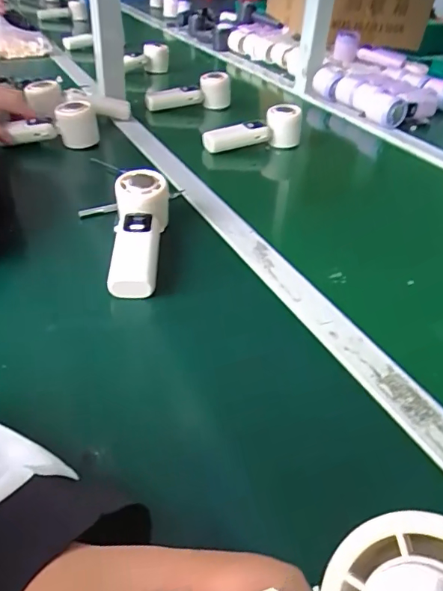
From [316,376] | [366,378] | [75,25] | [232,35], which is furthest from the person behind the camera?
[75,25]

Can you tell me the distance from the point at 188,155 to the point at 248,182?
22.8 centimetres

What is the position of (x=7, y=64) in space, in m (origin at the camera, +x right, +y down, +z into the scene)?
(-0.529, -0.570, 1.164)

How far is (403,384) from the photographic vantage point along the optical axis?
14.92 inches

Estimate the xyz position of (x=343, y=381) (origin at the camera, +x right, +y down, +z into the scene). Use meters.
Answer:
(0.147, 0.103, 0.566)

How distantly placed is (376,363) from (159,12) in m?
2.16

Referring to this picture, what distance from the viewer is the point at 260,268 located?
0.50m

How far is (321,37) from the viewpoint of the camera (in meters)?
0.95

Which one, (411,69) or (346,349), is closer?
(346,349)

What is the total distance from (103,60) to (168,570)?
117.8cm

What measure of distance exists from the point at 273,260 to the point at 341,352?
14.7 cm

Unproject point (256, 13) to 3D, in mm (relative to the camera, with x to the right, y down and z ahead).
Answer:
(110, -888, 1486)

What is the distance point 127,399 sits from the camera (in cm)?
57.5

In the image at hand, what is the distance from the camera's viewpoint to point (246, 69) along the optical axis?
4.377 ft

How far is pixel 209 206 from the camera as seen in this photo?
61.2 cm

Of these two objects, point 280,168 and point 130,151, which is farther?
point 280,168

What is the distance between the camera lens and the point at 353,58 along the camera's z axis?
111.8 centimetres

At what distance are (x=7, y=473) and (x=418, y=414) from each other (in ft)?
0.93

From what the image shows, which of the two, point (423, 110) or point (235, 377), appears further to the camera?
point (423, 110)

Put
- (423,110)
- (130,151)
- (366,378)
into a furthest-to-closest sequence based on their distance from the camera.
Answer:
(423,110) → (130,151) → (366,378)

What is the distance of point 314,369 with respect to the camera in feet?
1.86

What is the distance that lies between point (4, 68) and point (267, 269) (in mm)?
1025

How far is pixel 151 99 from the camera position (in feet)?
3.03
